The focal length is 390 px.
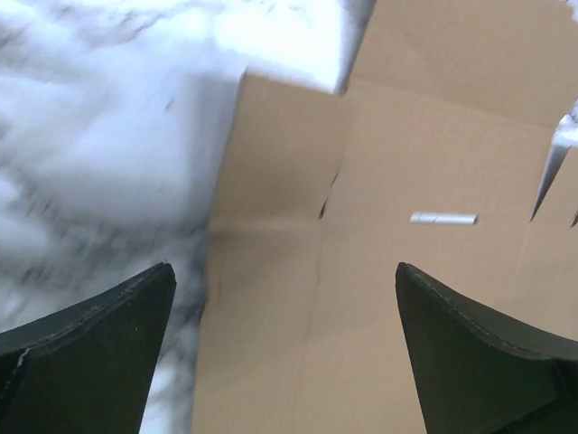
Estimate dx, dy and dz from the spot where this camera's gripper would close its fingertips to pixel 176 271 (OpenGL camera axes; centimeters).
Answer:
(-4.6, -0.3, -2.1)

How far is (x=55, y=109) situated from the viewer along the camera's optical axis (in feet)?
0.450

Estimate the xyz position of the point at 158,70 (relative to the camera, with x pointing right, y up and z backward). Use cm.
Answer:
(-4.9, 5.5, -14.8)

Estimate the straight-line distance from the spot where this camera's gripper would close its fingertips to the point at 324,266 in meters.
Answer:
0.059

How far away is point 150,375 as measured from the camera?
0.415 ft

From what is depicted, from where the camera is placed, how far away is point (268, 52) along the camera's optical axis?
0.541 feet

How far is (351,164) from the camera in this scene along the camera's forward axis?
0.197 m

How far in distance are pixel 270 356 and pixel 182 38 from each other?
15.3 cm

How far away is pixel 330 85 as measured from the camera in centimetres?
18.1

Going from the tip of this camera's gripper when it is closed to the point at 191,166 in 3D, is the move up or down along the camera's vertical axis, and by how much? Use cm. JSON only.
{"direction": "up", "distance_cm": 4.1}

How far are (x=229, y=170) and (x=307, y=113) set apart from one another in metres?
0.043

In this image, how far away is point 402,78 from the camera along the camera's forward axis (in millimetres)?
198

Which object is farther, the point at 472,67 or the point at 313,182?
the point at 472,67

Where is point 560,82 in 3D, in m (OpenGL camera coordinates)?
(0.174, 0.086, -0.243)

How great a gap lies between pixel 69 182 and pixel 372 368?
0.638ft

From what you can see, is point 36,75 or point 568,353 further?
point 36,75

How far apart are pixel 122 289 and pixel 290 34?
122 millimetres

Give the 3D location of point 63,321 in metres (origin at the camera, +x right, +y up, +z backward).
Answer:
(-0.052, -0.024, -0.090)

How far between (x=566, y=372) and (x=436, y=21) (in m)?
0.194

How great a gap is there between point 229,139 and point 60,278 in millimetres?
85

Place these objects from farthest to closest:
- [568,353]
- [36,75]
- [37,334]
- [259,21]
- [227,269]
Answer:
[227,269] → [259,21] → [36,75] → [37,334] → [568,353]

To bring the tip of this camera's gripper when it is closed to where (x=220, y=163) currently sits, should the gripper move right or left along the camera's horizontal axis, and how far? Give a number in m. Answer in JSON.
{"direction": "left", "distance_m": 0.027}

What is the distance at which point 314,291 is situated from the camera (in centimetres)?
20.6

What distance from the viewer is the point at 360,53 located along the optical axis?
7.24 inches

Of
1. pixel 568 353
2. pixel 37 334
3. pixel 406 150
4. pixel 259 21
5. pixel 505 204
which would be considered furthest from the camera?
pixel 505 204

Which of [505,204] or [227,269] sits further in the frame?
[505,204]

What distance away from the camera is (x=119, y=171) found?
15.1cm
